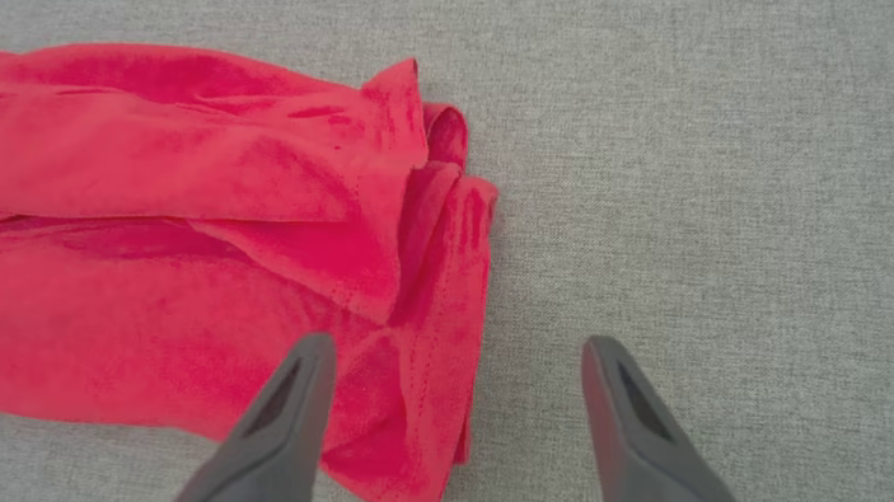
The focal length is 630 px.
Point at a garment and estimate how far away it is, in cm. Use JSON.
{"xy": [46, 233], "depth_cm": 22.2}
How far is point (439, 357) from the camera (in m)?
0.167
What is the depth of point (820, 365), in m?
0.180
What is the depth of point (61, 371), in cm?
20.3
